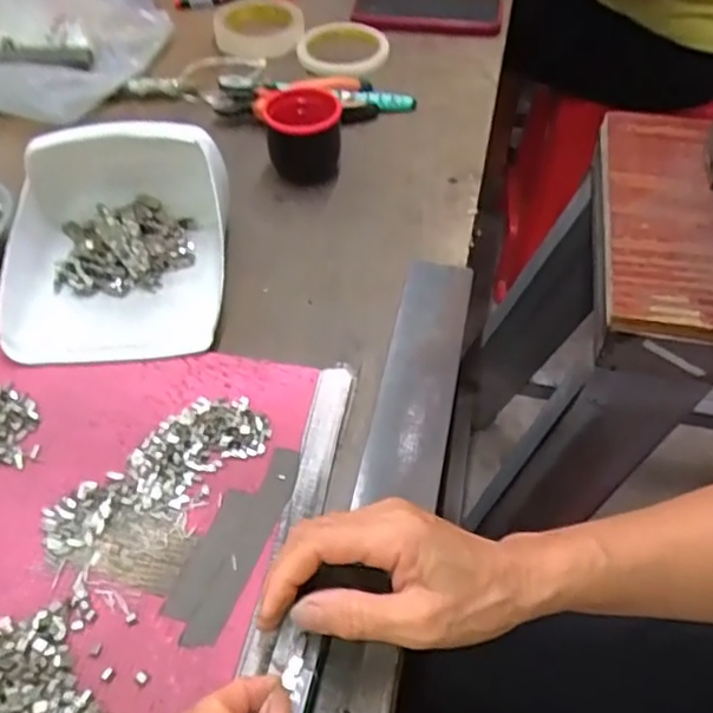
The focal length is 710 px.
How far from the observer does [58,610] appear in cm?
37.3

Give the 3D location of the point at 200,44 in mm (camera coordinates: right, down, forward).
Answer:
(-168, -336, 767)

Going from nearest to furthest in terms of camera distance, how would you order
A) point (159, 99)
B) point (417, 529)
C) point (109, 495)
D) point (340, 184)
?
point (417, 529)
point (109, 495)
point (340, 184)
point (159, 99)

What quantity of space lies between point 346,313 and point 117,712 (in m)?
0.29

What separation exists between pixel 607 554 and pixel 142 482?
261 mm

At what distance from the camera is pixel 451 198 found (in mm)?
607

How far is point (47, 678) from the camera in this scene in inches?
13.76

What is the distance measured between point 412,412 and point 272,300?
0.482ft

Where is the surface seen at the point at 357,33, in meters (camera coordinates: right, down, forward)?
(0.001, -0.349, 0.770)

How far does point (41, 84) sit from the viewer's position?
648 mm

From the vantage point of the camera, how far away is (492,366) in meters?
1.10

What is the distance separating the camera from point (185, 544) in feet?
1.31

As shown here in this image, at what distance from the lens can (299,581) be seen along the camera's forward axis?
337 millimetres

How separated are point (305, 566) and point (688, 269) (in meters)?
0.44

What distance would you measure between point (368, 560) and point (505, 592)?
67 mm

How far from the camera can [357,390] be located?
1.564 feet

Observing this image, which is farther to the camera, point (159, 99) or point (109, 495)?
point (159, 99)

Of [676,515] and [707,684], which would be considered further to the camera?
[707,684]

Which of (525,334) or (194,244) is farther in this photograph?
(525,334)

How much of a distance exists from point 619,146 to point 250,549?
0.55m

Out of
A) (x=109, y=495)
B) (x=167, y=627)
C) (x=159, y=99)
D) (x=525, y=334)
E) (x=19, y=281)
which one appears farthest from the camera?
(x=525, y=334)

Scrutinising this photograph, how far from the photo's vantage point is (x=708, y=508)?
385 mm

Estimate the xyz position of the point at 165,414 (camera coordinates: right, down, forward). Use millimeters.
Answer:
(-122, 38, 457)
